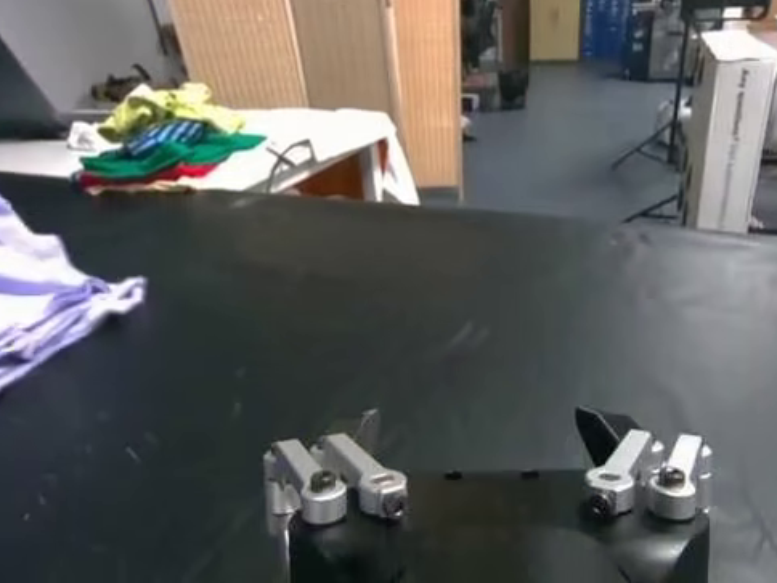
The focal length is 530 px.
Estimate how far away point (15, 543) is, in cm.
30.7
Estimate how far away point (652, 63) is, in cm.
562.8
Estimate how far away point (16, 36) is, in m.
3.004
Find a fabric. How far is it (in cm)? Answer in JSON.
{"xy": [114, 164], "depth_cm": 90.4}
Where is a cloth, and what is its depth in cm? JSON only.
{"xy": [21, 304], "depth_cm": 47.4}
